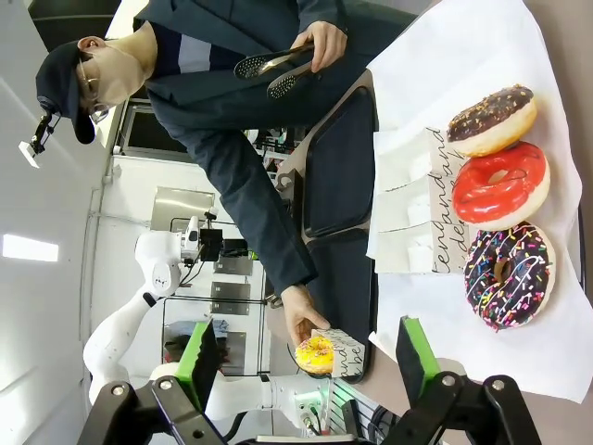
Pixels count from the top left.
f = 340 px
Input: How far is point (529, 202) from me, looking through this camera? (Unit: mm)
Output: approximately 198mm
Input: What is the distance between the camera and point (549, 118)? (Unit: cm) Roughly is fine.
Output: approximately 21cm
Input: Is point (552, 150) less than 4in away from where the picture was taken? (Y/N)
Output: N
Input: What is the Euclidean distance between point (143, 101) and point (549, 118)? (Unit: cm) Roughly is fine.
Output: approximately 469cm
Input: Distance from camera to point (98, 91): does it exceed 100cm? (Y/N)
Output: N
